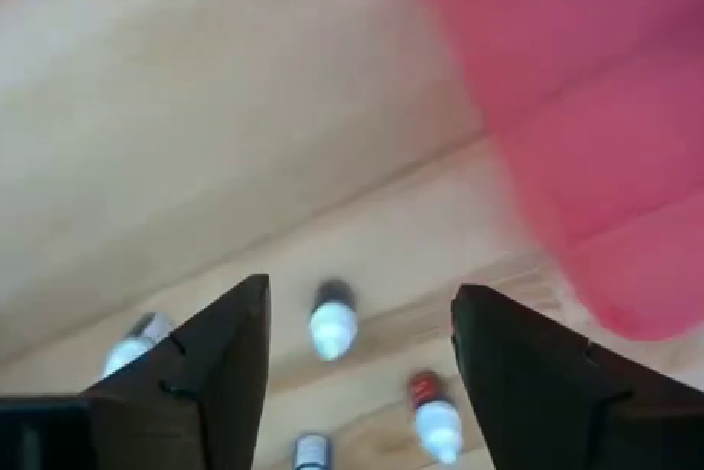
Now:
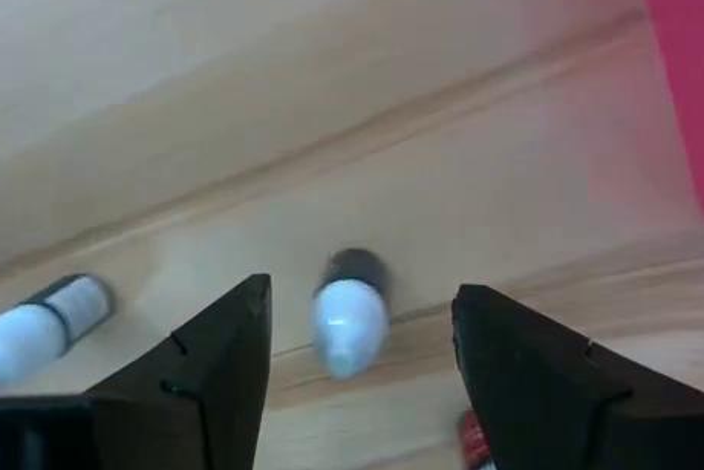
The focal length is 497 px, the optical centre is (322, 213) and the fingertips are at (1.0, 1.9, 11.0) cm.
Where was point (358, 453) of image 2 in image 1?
[346, 414]
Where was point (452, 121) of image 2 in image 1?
[385, 199]
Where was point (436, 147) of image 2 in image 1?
[377, 215]
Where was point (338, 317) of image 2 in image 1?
[326, 326]
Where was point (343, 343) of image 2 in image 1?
[330, 341]
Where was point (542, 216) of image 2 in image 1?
[441, 250]
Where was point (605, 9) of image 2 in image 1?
[461, 129]
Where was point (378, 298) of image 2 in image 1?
[351, 312]
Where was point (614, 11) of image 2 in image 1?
[468, 130]
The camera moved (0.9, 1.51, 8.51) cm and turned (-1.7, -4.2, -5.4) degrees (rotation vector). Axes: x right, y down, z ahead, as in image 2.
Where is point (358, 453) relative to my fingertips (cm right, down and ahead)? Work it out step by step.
Match in image 1: (346, 414)
Lens distortion: small
With the camera's turn undone = (346, 414) rotated by (1.7, 4.2, 5.4) degrees = (364, 401)
Disparity in y = 401 - 453 = -52 px
Pixels from centre = 401 - 213 = 188 px
Depth = (focal length * move down - pixels from centre * move ahead) / disparity = (497 * 1.51 - 188 * 8.51) / (-52) = (750.47 - 1599.88) / (-52) = -849.41 / (-52) = 16.3 cm
Right of the camera = (x - centre x) * depth / focal length = (358 - 322) * 16.3 / 497 = 1.2 cm
Down from the camera = (y - centre y) * depth / focal length = (453 - 213) * 16.3 / 497 = 7.9 cm
Offset = (right, down, depth) - fingertips = (1.2, 7.9, 16.3) - (1.0, 1.9, 11.0) = (0.2, 6.0, 5.3) cm
Between the fingers? no
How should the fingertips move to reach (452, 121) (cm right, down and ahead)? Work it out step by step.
Match in image 1: (385, 199)
Lens distortion: small
With the camera's turn undone = (385, 199) rotated by (1.7, 4.2, 5.4) degrees = (424, 192)
Disparity in y = 192 - 121 = 71 px
Pixels from centre = 192 - 213 = -21 px
Depth = (focal length * move down - pixels from centre * move ahead) / disparity = (497 * 1.51 - (-21) * 8.51) / 71 = (750.47 - (-178.71)) / 71 = 929.18 / 71 = 13.1 cm
Right of the camera = (x - centre x) * depth / focal length = (452 - 322) * 13.1 / 497 = 3.4 cm
Down from the camera = (y - centre y) * depth / focal length = (121 - 213) * 13.1 / 497 = -2.4 cm
Offset = (right, down, depth) - fingertips = (3.4, -2.4, 13.1) - (1.0, 1.9, 11.0) = (2.4, -4.3, 2.1) cm
Between the fingers? no
